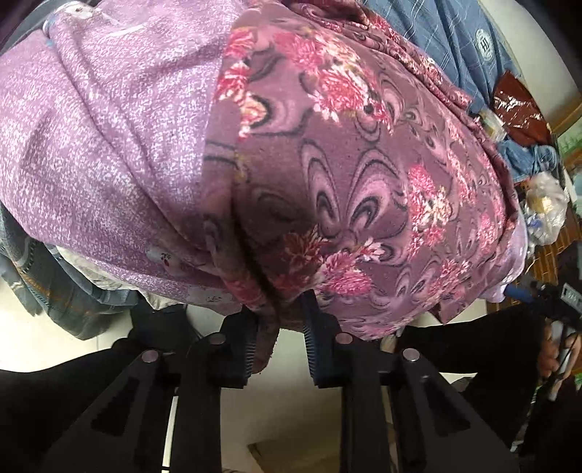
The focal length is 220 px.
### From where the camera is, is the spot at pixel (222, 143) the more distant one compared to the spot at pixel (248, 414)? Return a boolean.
False

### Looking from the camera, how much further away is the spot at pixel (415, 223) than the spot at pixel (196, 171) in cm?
Estimated 4 cm.

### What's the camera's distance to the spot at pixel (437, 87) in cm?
Approximately 19 cm.

